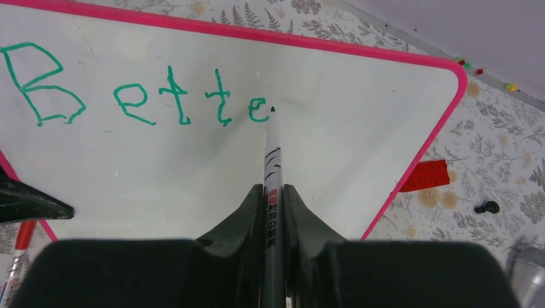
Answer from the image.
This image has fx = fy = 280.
> Say the depth of pixel (516, 151).
A) 0.49 m
B) 0.26 m
C) 0.91 m
D) 0.14 m
A
> How much farther from the viewer is pixel (75, 205) than pixel (222, 31)?
A) 0.09 m
B) 0.17 m
A
> For my depth test, please say which of pixel (186, 122) and pixel (187, 235) is the farther object.
A) pixel (186, 122)
B) pixel (187, 235)
B
> What's the distance to pixel (267, 75) from the camera position?
A) 0.19 m
B) 0.09 m
C) 0.06 m
D) 0.13 m
A
> If I'm looking through this camera, how far away is pixel (147, 102)?
A) 0.20 m
B) 0.32 m
A
> Tell me the distance between pixel (186, 122) and pixel (187, 235).
A) 0.39 m
B) 0.61 m
C) 0.24 m
D) 0.15 m
D
